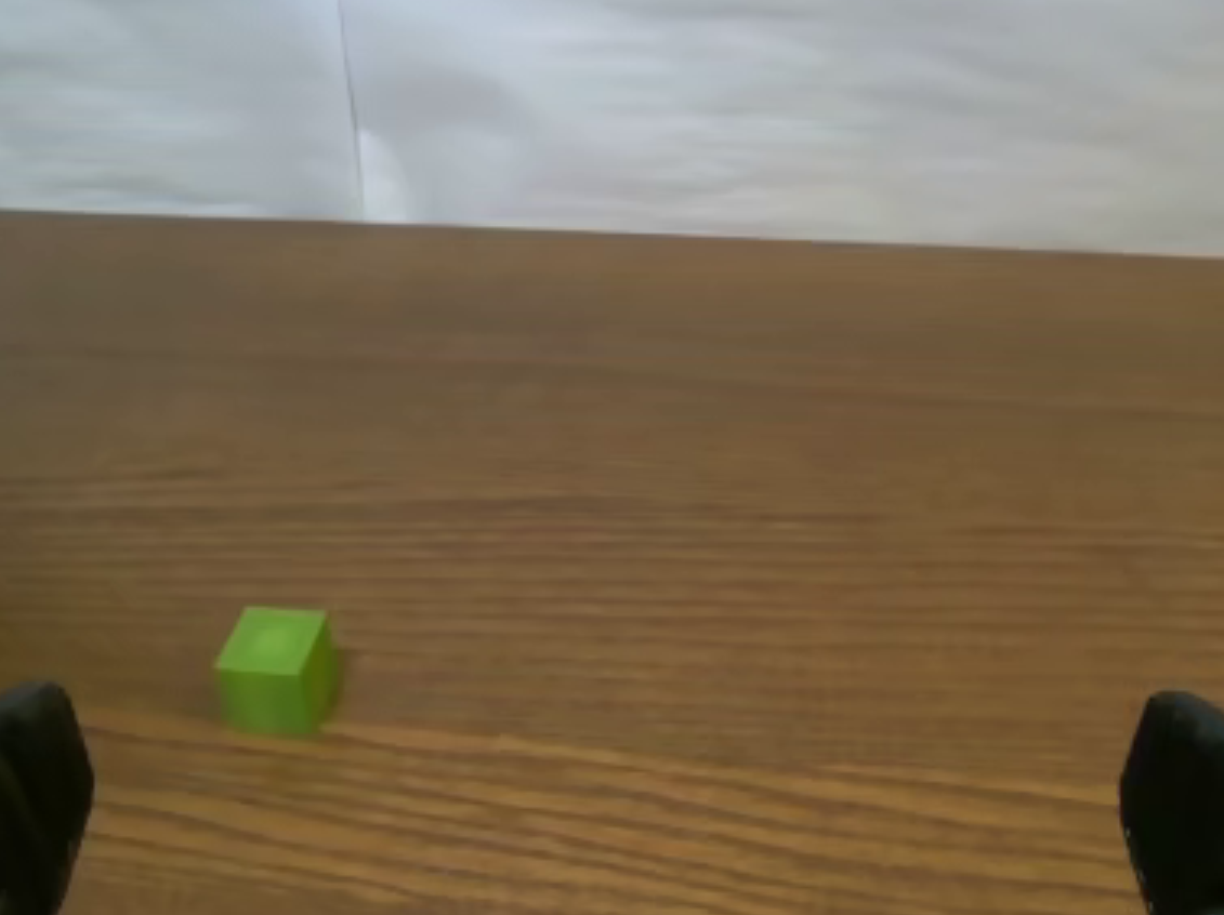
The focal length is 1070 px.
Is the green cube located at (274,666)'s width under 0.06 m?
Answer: Yes
